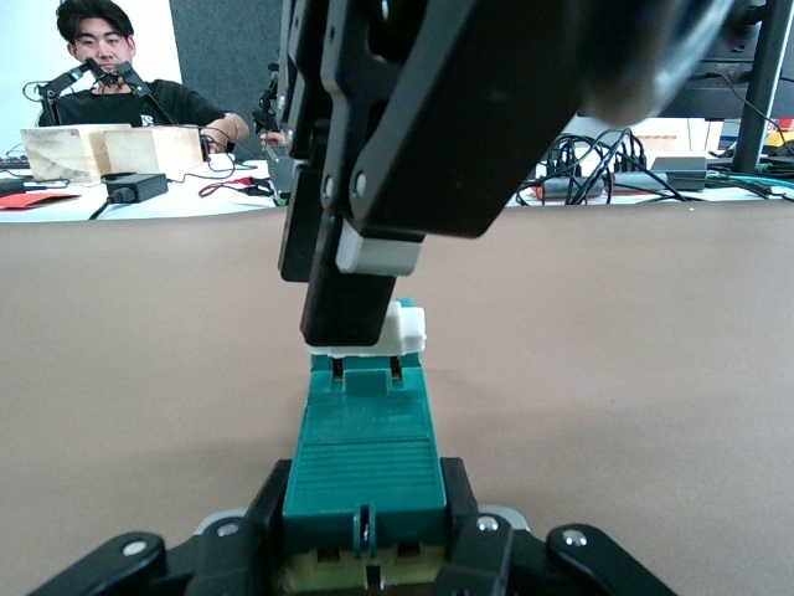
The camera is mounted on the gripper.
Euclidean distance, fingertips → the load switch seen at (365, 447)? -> That's about 0.033 metres.
